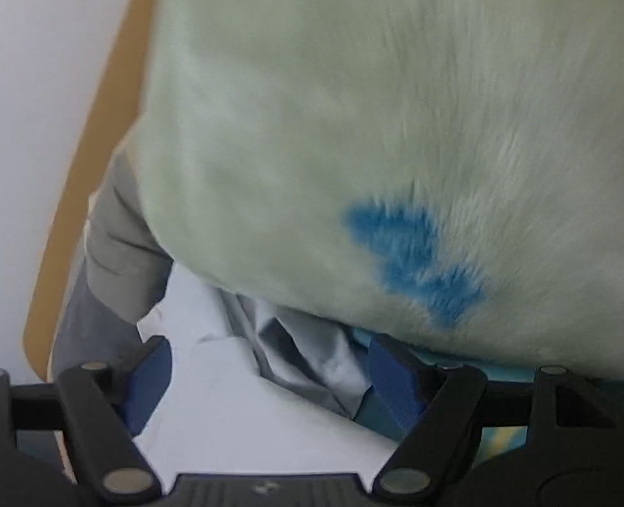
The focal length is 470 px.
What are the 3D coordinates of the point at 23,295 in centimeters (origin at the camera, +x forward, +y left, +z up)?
(89.6, 63.0, -9.9)

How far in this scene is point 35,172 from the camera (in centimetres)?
81.2

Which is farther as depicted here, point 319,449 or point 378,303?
point 319,449

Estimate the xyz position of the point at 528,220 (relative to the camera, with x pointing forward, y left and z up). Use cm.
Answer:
(9.2, -4.6, 0.7)

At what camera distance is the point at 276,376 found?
215 millimetres

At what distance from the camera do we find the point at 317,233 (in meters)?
0.14

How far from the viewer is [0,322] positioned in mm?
901

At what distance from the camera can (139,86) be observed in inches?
27.76

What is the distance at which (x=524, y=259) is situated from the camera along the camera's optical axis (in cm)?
10.1

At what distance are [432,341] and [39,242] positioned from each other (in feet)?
3.06

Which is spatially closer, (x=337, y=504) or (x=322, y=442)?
(x=337, y=504)

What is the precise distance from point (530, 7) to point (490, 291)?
0.250 ft

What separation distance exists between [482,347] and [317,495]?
10.0 centimetres

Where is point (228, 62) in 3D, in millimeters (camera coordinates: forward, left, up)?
(122, 23, 53)

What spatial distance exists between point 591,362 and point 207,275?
0.581ft

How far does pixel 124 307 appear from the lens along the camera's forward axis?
493 mm

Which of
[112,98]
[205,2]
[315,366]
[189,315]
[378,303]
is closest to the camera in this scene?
[205,2]

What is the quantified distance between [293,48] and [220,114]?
1.62 inches

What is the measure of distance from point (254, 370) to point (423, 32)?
0.19 meters

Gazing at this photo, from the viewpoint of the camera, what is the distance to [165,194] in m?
0.21

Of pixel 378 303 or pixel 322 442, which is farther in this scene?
pixel 322 442

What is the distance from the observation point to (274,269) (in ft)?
0.57

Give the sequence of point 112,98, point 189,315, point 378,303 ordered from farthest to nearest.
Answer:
point 112,98, point 189,315, point 378,303
